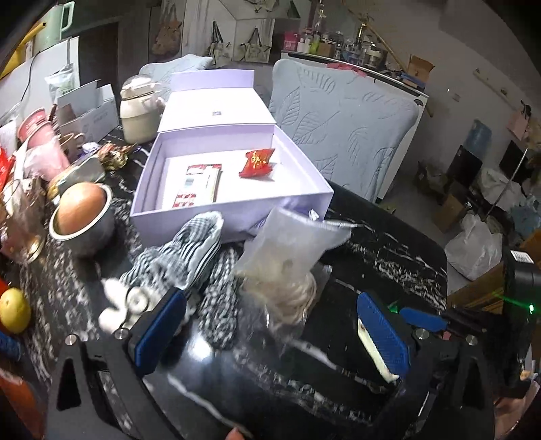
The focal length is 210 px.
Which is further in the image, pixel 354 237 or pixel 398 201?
pixel 398 201

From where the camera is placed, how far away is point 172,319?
90mm

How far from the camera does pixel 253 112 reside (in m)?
0.377

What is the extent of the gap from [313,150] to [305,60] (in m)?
1.256

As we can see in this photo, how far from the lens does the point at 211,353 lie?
0.151 metres

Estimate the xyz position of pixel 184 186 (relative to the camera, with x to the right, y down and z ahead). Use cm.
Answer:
(-12.2, -6.0, 27.5)

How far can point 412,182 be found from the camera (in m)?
2.045

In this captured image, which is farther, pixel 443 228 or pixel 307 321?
pixel 443 228

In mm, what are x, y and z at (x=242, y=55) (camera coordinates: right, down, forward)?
(-301, -1932, 1705)

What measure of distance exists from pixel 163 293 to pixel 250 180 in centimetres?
22.6

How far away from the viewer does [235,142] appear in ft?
1.205

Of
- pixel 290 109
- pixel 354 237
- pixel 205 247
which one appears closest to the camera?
pixel 205 247

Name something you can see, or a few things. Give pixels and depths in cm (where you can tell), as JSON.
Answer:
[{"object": "black-and-white checked cloth", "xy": [189, 246], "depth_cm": 16.7}, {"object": "red-and-white flat packet", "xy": [200, 186], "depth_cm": 27.7}, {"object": "open lilac box", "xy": [233, 202], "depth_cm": 19.7}, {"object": "red sachet", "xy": [257, 163], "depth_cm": 30.7}, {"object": "metal bowl", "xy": [93, 239], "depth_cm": 17.0}, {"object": "yellow fruit", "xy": [13, 311]}]

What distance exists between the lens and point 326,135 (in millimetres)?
532

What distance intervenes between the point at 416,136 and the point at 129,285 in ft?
8.866

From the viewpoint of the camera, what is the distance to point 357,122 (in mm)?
485

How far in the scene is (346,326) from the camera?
7.10 inches

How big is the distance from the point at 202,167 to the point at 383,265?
0.303 m
